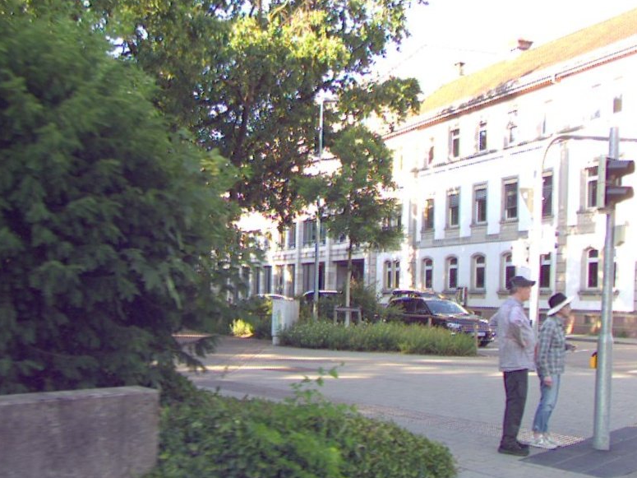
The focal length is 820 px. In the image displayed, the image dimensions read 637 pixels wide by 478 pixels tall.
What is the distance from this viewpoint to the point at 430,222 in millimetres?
53207

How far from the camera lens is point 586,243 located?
40.8 m

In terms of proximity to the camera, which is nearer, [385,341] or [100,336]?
[100,336]

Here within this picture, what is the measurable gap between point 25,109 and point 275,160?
30.6 m

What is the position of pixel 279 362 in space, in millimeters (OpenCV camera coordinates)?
(-824, 2419, 16638)

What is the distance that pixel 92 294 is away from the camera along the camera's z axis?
17.7ft

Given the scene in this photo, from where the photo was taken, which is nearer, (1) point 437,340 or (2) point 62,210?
(2) point 62,210

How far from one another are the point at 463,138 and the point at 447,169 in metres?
2.16

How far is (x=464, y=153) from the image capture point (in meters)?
51.7

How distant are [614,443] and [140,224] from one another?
20.6ft

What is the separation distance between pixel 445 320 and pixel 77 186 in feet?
71.3

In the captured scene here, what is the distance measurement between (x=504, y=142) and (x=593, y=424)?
1465 inches

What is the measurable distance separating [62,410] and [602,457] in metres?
6.22

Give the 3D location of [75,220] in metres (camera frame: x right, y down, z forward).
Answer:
(-1.59, -0.12, 5.19)

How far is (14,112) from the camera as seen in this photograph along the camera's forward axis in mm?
4942

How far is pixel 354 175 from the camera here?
78.8 ft

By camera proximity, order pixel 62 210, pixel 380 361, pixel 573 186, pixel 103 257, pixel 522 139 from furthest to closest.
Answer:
pixel 522 139
pixel 573 186
pixel 380 361
pixel 103 257
pixel 62 210

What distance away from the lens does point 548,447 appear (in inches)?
355

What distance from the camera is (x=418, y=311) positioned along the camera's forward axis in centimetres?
2550

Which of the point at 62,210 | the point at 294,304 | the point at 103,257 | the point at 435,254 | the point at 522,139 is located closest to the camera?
the point at 62,210

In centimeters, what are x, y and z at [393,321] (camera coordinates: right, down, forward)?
(209, 232, 2436)

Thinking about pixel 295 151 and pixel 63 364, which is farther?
pixel 295 151

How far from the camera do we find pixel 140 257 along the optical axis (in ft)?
17.9
